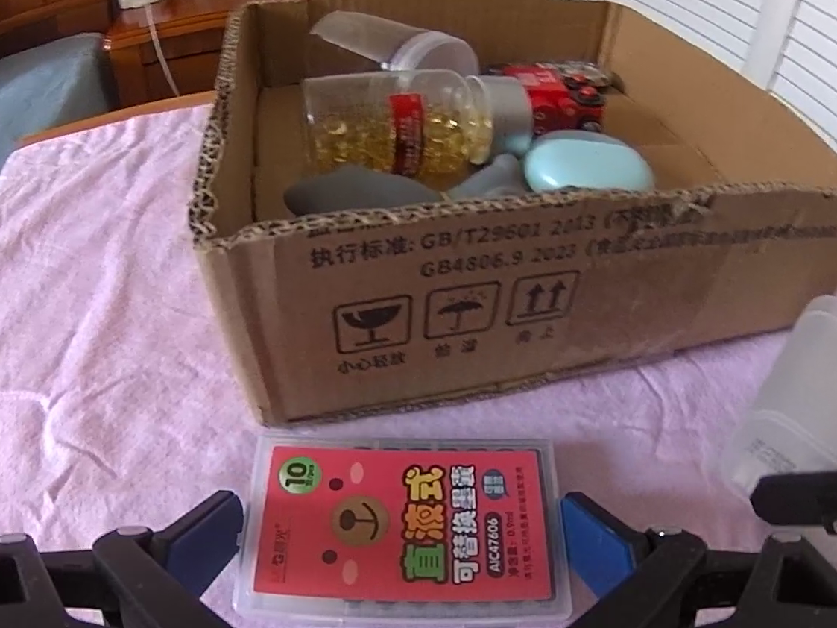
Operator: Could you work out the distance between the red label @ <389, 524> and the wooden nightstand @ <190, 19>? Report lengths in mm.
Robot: Just about 799 millimeters.
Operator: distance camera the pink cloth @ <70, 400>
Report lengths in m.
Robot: That's 0.174 meters.
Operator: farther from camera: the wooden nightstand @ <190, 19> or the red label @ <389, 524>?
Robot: The more distant is the wooden nightstand.
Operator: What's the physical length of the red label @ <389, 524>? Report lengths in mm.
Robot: Looks like 73 millimeters.
